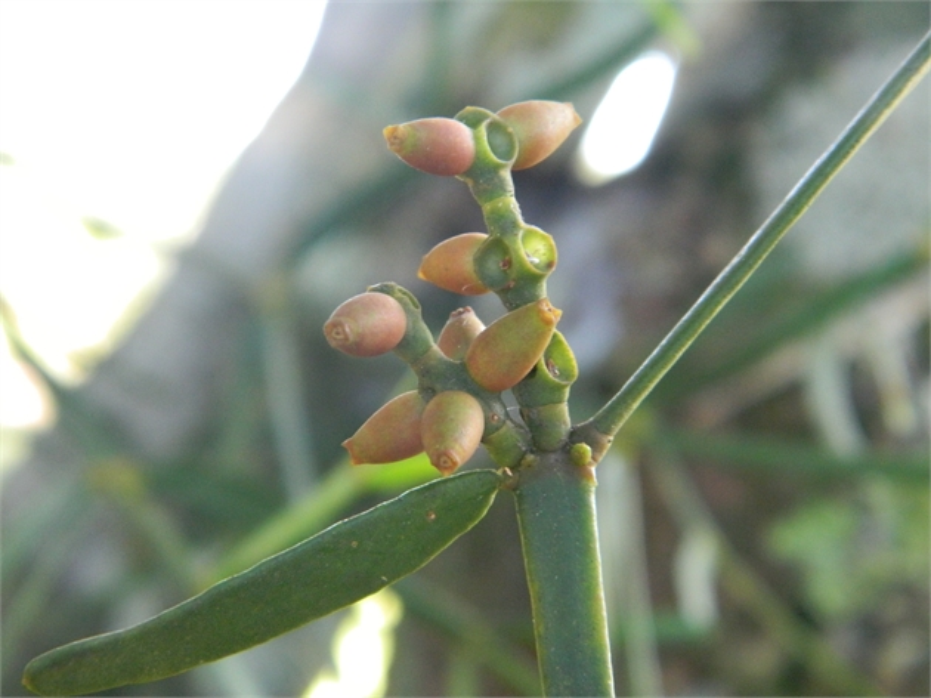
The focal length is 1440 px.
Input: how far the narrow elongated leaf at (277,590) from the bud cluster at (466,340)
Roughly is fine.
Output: 0.02 m
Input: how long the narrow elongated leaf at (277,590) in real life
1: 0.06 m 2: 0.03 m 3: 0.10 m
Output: 2
